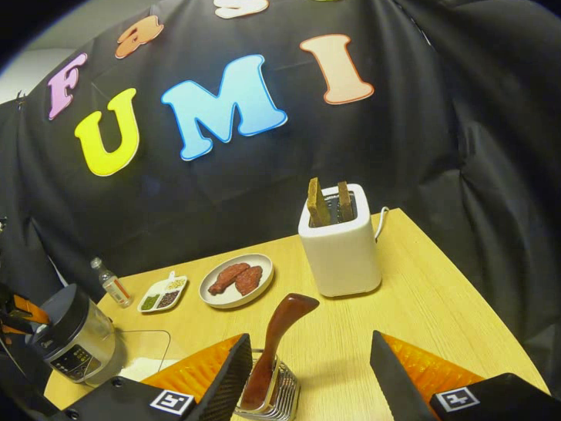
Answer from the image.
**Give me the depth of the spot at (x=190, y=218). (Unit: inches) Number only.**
31.8

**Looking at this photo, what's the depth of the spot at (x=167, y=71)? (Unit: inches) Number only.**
26.2

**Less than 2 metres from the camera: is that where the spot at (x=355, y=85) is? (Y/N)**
Y.

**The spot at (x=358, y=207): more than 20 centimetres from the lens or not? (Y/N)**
Y.

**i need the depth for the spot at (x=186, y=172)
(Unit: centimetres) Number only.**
76.6

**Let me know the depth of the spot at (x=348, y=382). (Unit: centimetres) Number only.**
23.1

